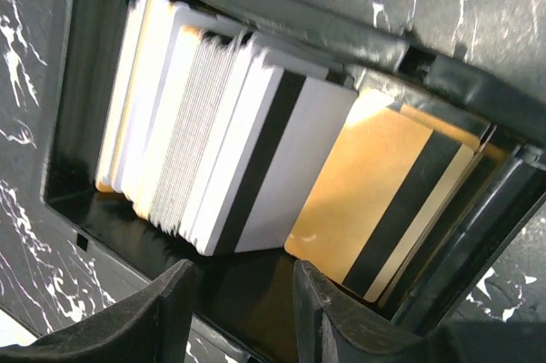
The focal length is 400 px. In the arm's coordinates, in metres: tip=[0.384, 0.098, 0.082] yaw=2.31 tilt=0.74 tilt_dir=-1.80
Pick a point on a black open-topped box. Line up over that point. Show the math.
Black open-topped box: at (541, 142)
Where the gripper would land: (299, 225)
Offset right in the picture ≈ 0.090 m
Offset up in the picture ≈ 0.049 m
Picture right, in the arm's axes = (cos(yaw), sin(yaw)) = (cos(2.31), sin(2.31)) = (-0.674, 0.739)
Picture up, in the arm's axes = (-sin(yaw), cos(yaw)) = (-0.739, -0.674)
Move = offset right × picture right + offset up × picture up = 0.090 × (-0.674, 0.739) + 0.049 × (-0.739, -0.674) = (-0.097, 0.033) m
Goal = tip + move = (0.384, 0.098) + (-0.097, 0.033) = (0.287, 0.131) m
Length of the move = √((-0.097)² + 0.033²) = 0.102 m
Lined up before the move (within 0.02 m)? 0.102 ≥ 0.02, so no
